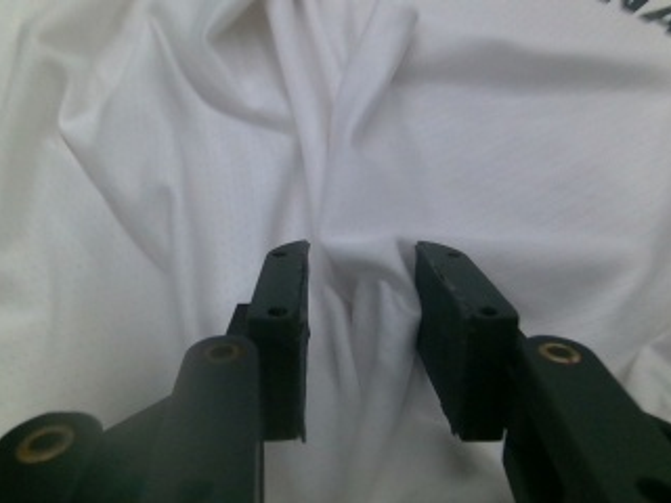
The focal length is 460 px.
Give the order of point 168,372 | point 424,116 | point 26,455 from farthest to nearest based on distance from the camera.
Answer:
1. point 424,116
2. point 168,372
3. point 26,455

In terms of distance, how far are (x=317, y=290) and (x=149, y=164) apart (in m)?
0.067

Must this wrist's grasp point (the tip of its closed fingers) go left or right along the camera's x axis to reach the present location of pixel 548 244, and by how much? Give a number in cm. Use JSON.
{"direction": "right", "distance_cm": 5.2}

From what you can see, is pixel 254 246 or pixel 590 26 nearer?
pixel 254 246

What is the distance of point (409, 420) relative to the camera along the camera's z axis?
10.2 cm

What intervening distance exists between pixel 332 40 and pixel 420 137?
51 millimetres

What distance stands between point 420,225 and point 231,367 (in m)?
0.082

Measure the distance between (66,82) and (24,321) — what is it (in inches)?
3.61

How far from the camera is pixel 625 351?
11.5 cm

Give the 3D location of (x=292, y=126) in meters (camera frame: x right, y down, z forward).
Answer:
(-0.014, -0.041, 0.148)

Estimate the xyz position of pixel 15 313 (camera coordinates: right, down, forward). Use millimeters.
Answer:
(-82, 16, 114)

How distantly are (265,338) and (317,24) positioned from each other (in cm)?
13.4

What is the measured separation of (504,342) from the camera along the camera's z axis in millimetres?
76

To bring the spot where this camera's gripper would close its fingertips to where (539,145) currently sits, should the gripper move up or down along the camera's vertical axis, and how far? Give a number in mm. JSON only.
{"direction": "up", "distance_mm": 41}

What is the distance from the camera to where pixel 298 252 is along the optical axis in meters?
0.103

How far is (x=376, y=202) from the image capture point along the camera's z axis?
133 mm

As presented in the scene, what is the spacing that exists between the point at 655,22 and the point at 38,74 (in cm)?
22.5

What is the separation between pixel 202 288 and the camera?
0.118 metres

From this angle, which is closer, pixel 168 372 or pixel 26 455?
pixel 26 455

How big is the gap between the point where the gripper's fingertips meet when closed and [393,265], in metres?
0.009

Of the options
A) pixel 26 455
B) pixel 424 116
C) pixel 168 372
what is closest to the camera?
pixel 26 455

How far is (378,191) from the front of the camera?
0.135 metres

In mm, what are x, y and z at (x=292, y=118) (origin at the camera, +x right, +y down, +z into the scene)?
(-14, -44, 150)

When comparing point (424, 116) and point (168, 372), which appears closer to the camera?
point (168, 372)

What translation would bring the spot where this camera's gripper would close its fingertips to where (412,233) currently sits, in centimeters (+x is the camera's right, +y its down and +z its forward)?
(1.6, -1.1, 1.7)

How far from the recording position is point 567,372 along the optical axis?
6.6cm

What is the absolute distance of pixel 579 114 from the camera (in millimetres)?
159
